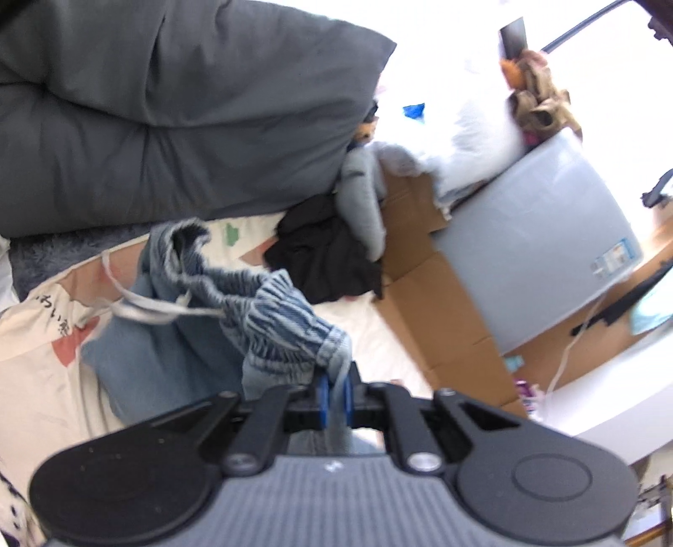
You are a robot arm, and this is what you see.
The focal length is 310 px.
- closer one? the surface at (454, 362) / the surface at (361, 207)
- The surface at (361, 207).
- whats closer to the camera the surface at (566, 329) or the surface at (582, 248)
- The surface at (582, 248).
- Could you estimate how far the surface at (484, 126) is from the camera?
- 64.7cm.
- Tell me how far into the scene the surface at (80, 231) sits, measured from the camera.
- 35.1cm.
- Where along the depth axis is the surface at (547, 327), counting from the camera?
- 74.9cm.
- Using depth, how far is the surface at (547, 327) from the surface at (582, 248)?
- 25.1cm.
